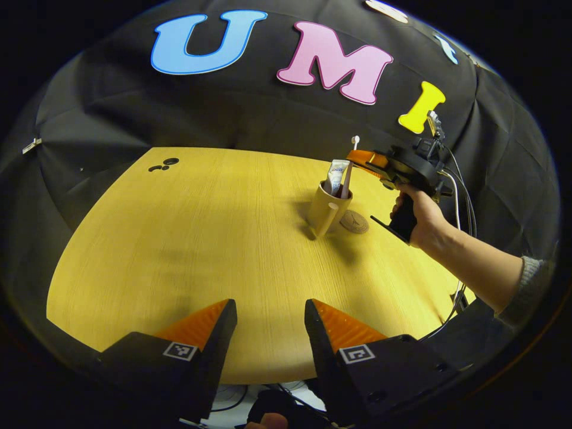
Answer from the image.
[INFO] camera proximity the round brown coaster at (354, 223) vs the yellow wooden table at (192, 239): the yellow wooden table
[INFO] camera proximity point (350, 142) vs the beige cup at (328, 210): the beige cup at (328, 210)
[INFO] camera proximity the toothpaste tube at (336, 174) vs point (188, 266): point (188, 266)
[INFO] camera proximity point (392, 264) vs point (364, 347): point (364, 347)
[INFO] camera proximity point (312, 218) vs point (370, 196): point (312, 218)
[INFO] point (416, 328) camera distance: 26 centimetres
